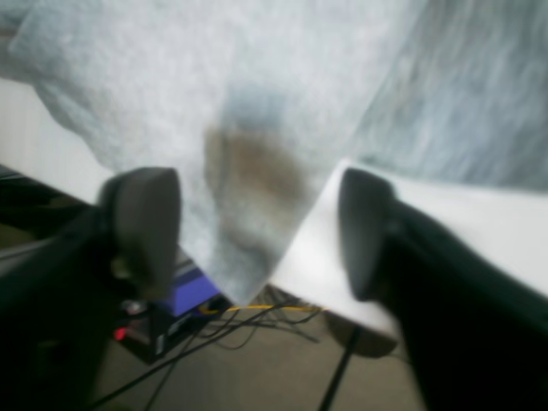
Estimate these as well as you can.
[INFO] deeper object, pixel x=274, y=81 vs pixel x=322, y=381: pixel x=322, y=381
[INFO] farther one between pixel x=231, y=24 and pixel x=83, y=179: pixel x=83, y=179
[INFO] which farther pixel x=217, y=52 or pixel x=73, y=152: pixel x=73, y=152
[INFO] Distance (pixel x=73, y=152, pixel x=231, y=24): 0.14 meters
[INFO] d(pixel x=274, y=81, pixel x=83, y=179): 0.15 meters
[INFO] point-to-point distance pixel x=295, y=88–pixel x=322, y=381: 1.07 meters
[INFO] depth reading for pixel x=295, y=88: 0.13 meters
